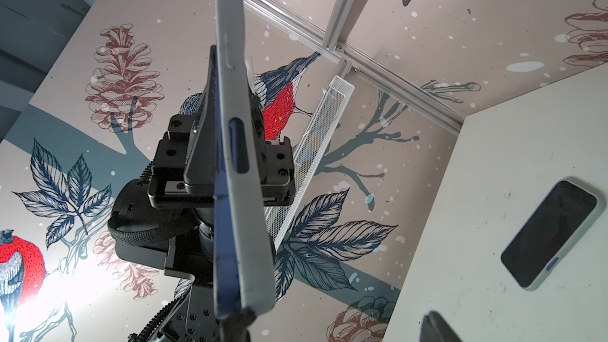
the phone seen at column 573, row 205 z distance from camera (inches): 15.3
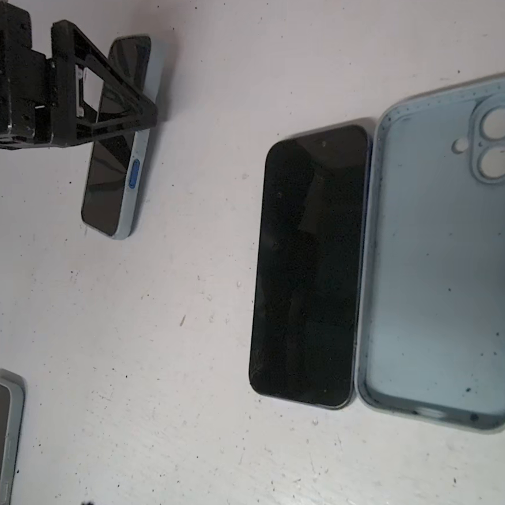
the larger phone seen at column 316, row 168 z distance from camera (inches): 8.9
